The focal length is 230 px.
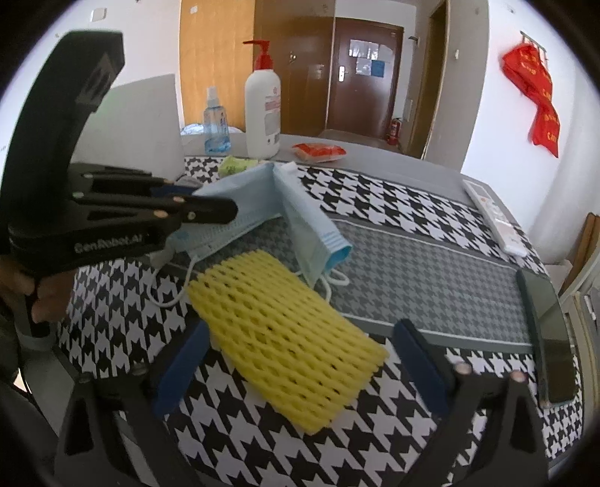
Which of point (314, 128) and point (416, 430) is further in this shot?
point (314, 128)

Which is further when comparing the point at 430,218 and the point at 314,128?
the point at 314,128

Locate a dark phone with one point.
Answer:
(548, 333)

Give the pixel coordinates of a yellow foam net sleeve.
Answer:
(285, 333)

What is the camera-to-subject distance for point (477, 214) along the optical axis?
0.27m

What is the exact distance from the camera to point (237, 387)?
11.1 cm

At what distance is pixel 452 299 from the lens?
6.20 inches

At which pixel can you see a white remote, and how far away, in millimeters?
(495, 217), 226 millimeters

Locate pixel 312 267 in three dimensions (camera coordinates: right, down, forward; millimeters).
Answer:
(8, 8, 141)

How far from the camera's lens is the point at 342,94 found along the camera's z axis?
2.89 metres

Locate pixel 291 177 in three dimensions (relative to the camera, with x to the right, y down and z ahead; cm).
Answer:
(-0.6, -5.5, 15.9)

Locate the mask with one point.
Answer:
(300,217)

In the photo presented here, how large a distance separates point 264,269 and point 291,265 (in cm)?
3.7

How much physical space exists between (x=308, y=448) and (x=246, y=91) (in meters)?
0.39

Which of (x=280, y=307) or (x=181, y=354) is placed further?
(x=280, y=307)

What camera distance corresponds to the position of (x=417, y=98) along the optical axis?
189.1cm

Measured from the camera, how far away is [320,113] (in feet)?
9.35

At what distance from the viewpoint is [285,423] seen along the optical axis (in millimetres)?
97

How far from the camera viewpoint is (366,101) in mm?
2864

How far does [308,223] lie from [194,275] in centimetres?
9.9

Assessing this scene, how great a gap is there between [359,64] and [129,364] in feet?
12.74
